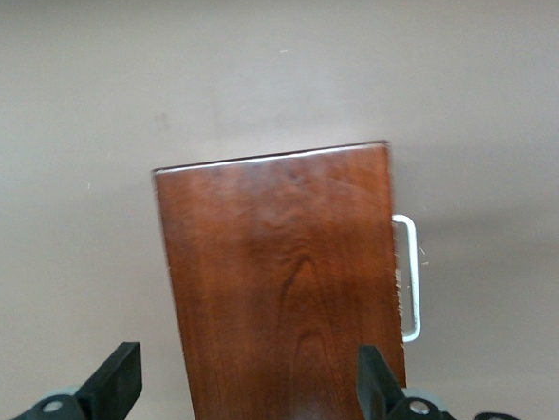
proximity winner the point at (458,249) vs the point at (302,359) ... the point at (302,359)
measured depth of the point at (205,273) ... 41.4 cm
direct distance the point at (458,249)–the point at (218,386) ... 43.1 cm
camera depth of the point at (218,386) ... 43.4 cm
